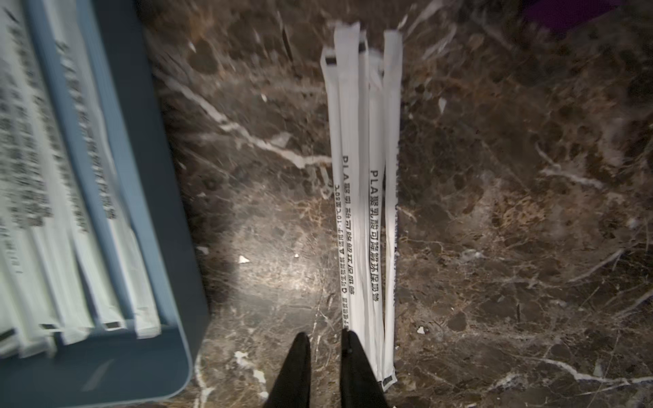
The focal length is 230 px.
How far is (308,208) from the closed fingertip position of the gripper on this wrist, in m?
0.082

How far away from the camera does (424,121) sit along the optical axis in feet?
0.480

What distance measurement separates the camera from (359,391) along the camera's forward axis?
0.205ft

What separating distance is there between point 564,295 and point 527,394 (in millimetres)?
96

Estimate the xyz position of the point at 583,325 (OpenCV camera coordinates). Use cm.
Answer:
(21.7, 9.0, 19.0)

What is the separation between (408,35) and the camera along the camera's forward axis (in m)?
0.134

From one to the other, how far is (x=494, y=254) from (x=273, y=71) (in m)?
0.194

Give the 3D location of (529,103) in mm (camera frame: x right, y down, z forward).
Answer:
(132, -63, 146)

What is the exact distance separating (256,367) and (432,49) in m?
0.248

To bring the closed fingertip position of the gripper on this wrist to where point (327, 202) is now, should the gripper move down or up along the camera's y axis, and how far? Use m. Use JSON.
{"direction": "up", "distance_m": 0.055}

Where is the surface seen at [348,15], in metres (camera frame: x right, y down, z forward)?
(0.014, -0.104, 0.131)

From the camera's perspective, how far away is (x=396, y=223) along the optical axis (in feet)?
0.524

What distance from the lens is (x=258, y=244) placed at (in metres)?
0.163

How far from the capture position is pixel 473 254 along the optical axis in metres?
0.171

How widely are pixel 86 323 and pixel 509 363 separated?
13.24 inches

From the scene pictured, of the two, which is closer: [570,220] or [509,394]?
[570,220]

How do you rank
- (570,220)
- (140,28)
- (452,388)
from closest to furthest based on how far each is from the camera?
(140,28), (570,220), (452,388)

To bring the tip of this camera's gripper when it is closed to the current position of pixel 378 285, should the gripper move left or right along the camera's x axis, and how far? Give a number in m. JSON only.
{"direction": "right", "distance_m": 0.041}

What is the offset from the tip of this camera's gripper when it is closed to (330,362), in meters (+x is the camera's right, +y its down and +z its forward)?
(0.005, 0.069, 0.096)

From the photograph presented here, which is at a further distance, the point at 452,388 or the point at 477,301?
the point at 452,388

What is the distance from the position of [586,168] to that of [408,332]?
0.166m

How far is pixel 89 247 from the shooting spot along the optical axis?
154 mm

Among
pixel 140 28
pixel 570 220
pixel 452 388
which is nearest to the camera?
pixel 140 28

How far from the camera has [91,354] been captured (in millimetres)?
167

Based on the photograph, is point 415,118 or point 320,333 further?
point 320,333

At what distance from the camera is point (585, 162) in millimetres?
156

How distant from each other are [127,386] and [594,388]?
382 millimetres
